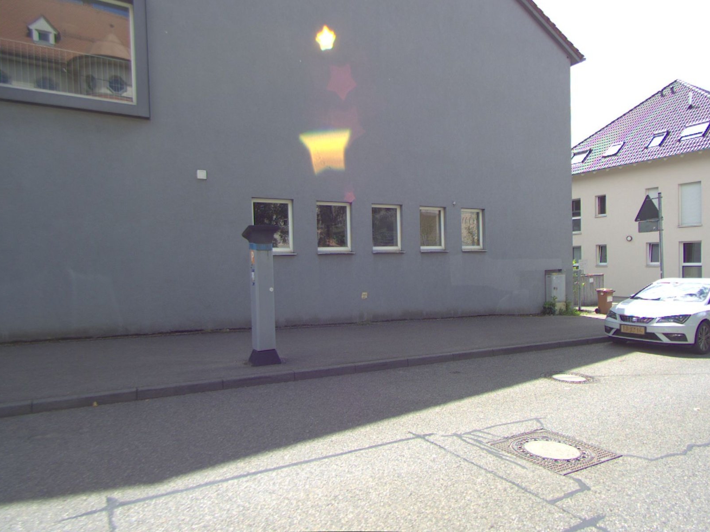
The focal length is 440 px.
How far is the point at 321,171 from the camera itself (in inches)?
419

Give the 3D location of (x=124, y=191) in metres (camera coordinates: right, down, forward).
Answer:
(-4.47, -1.39, 8.46)

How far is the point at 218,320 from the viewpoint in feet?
30.9

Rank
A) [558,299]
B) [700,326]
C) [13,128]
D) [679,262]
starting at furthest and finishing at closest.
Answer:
[679,262] > [558,299] > [700,326] > [13,128]

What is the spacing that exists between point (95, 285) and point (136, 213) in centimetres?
152

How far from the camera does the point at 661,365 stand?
6999 millimetres

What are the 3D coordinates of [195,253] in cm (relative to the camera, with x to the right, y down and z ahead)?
(-335, -24, 918)

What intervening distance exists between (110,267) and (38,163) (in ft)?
6.95

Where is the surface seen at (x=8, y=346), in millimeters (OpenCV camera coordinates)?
(-5332, 1188, 6694)

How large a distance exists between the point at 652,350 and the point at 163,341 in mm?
8919

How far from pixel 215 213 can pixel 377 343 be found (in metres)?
4.47

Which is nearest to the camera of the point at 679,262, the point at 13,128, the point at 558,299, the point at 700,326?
the point at 13,128

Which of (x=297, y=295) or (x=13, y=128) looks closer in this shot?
(x=13, y=128)

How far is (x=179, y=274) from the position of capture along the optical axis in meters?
9.02

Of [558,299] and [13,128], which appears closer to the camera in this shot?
[13,128]

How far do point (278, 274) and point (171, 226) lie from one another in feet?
8.17

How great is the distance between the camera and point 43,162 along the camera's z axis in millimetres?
7804

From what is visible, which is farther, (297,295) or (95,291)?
(297,295)

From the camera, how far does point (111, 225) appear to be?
27.5 feet

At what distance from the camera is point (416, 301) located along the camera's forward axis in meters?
12.2

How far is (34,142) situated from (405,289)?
870 centimetres

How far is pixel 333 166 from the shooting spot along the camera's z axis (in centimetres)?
1084

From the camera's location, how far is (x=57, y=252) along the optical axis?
7.93m
